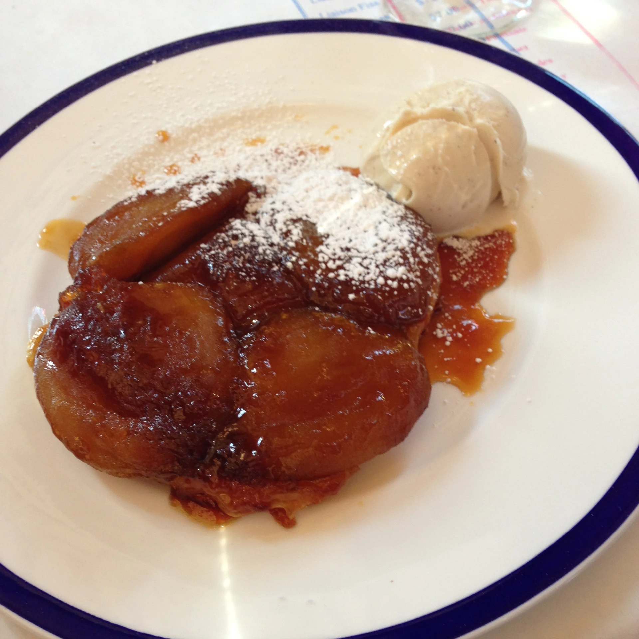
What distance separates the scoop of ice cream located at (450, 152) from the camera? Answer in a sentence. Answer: The image puts the scoop of ice cream located at (450, 152) at a depth of 26.5 cm.
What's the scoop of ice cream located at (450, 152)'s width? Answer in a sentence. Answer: To grasp the scoop of ice cream located at (450, 152), the gripper must open about 5.3 cm.
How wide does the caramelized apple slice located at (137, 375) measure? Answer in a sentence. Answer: Edge to edge, the caramelized apple slice located at (137, 375) spans 6.4 cm.
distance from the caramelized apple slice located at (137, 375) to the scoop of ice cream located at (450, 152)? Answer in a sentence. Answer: A string stretched from the caramelized apple slice located at (137, 375) to the scoop of ice cream located at (450, 152) would measure 13.7 cm.
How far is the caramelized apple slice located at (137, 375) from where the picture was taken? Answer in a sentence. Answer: The distance from the camera to the caramelized apple slice located at (137, 375) is 21.7 cm.
